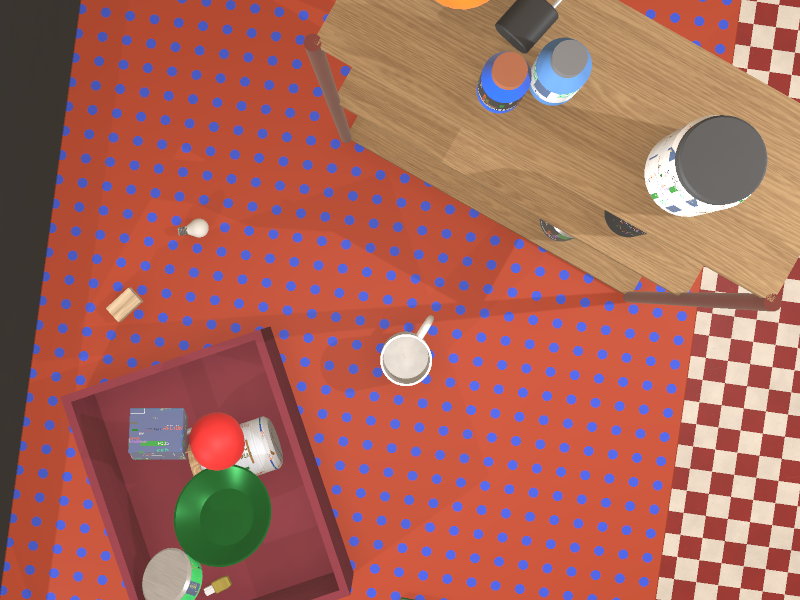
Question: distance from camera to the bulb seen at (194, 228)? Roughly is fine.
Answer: Roughly 160 centimeters

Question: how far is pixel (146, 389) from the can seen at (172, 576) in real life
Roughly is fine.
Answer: Roughly 29 centimeters

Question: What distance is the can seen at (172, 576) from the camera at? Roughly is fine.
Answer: Roughly 149 centimeters

